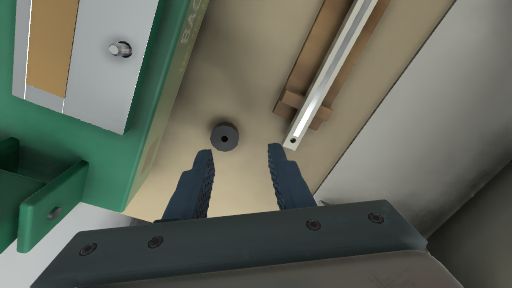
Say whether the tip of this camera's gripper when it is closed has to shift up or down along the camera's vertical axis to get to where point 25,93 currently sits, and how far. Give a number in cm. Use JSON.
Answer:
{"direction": "up", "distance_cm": 3.9}

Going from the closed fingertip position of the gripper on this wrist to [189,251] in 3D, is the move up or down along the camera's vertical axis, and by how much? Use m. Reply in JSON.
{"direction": "down", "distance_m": 0.021}

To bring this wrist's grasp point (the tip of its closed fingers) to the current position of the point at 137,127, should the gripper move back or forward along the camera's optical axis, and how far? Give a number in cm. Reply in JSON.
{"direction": "back", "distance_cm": 2.2}

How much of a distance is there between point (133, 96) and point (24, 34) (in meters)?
0.055

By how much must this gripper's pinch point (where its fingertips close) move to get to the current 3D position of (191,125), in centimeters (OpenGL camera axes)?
(-5.1, 2.9, -4.4)

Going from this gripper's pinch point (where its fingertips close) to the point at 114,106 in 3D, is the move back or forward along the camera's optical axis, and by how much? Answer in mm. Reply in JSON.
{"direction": "back", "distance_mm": 39}

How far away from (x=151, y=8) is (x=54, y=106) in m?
0.080

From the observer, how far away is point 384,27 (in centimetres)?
18.3

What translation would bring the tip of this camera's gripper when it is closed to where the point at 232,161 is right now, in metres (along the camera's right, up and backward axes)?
(-0.014, -0.008, -0.064)

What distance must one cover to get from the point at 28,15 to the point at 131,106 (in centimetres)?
5.9

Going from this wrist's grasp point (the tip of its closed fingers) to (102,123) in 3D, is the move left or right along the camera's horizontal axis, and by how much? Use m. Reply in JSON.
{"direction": "left", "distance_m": 0.081}

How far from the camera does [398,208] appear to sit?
269 mm

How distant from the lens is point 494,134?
0.766 ft

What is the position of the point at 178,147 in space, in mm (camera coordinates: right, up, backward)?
(-79, -4, -216)

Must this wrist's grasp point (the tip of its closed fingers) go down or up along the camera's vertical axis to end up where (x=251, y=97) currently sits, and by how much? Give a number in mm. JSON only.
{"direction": "up", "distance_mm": 54}

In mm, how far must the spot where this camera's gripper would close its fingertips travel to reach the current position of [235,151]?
60

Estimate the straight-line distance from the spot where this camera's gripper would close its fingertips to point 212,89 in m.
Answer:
0.074

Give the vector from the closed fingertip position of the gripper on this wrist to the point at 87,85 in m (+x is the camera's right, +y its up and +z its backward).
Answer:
(-0.083, 0.043, 0.045)

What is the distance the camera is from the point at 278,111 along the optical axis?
0.664 ft

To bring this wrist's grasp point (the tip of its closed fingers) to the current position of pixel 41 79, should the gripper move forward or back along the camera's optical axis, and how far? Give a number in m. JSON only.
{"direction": "back", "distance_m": 0.048}
